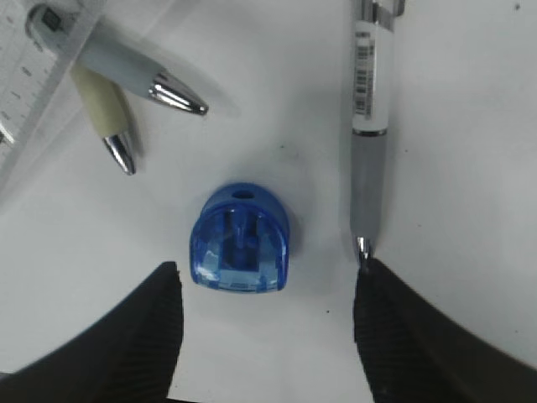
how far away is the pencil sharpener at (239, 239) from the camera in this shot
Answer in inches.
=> 5.8
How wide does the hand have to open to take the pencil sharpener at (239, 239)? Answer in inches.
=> 1.4
